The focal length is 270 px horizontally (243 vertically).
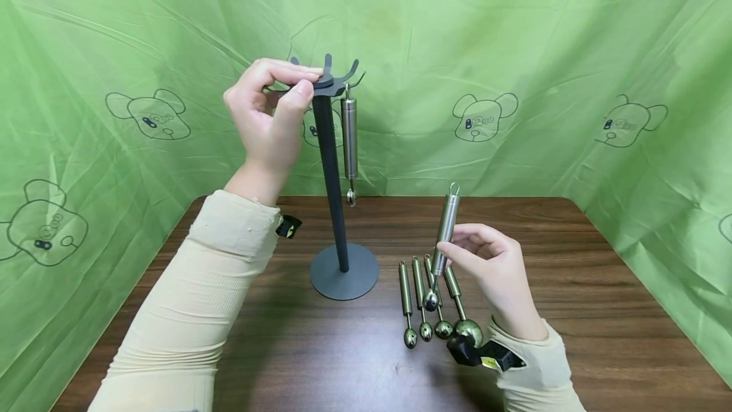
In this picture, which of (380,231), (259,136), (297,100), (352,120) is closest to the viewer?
(297,100)

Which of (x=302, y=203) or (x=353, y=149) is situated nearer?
(x=353, y=149)

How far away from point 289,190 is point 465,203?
0.454 metres

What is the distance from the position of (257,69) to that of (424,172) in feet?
1.603

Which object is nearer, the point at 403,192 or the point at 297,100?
the point at 297,100

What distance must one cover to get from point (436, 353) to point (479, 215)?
0.369 m

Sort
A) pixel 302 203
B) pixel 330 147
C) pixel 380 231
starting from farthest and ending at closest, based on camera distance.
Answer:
pixel 302 203
pixel 380 231
pixel 330 147

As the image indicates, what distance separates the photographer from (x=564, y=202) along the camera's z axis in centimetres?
70.3

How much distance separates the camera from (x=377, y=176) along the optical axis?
633mm

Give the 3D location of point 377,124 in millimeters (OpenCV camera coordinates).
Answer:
(18, -175, 517)

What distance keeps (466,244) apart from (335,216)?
0.187 metres

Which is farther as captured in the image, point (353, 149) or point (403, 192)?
point (403, 192)

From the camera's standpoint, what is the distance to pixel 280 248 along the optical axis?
22.39 inches

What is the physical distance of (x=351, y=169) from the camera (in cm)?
31.2

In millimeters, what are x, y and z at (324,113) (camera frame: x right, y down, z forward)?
(-43, -101, 264)

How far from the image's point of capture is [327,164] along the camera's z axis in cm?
31.4

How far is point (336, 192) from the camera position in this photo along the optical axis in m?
0.352

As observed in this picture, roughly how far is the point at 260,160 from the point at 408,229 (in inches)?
17.54

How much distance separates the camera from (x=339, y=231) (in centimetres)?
43.6

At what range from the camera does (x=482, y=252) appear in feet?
1.040

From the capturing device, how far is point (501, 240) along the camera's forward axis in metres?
0.284

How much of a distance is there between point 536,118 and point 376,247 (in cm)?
43.6

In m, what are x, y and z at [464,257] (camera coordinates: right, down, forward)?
(0.099, 0.059, 0.271)
